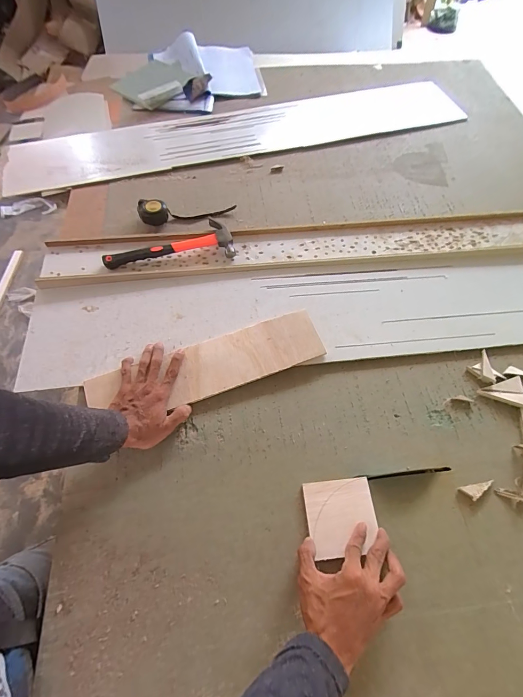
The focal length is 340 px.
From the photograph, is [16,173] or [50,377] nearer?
[50,377]

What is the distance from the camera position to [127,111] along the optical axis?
0.964 m

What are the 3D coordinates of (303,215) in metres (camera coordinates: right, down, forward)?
(0.100, -0.311, 0.790)

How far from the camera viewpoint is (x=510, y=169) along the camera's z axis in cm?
84.9

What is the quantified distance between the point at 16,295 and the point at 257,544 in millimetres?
1677

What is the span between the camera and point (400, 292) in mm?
672

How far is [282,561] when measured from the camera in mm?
470

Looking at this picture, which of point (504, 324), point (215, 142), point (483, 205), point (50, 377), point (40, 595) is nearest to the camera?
point (40, 595)

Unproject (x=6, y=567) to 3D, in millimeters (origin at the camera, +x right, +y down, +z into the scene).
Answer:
(-373, 321, 493)

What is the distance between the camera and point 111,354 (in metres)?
0.612

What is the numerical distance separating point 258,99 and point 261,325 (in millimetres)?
737

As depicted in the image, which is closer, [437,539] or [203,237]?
[437,539]

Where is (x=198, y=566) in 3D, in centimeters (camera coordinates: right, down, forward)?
(-8.7, 30.3, 46.7)

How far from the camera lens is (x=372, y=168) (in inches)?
33.47

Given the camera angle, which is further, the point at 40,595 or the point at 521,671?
the point at 40,595

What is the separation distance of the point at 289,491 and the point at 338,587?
0.141 m

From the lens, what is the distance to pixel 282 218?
787mm

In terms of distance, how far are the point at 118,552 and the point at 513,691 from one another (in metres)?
0.531

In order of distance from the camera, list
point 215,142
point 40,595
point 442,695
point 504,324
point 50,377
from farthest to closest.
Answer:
point 215,142, point 504,324, point 50,377, point 40,595, point 442,695

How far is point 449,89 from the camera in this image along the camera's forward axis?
1.031 meters

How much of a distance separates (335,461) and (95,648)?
0.397 metres

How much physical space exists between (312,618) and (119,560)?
0.270 metres

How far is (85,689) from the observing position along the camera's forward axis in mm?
403
